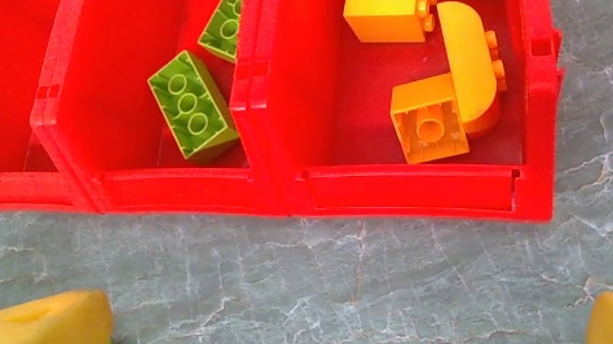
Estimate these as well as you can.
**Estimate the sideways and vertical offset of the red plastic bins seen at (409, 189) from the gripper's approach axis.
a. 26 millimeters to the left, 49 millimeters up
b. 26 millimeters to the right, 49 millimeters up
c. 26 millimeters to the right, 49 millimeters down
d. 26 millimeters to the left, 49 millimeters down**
c

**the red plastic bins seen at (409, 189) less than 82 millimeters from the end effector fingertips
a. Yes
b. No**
b

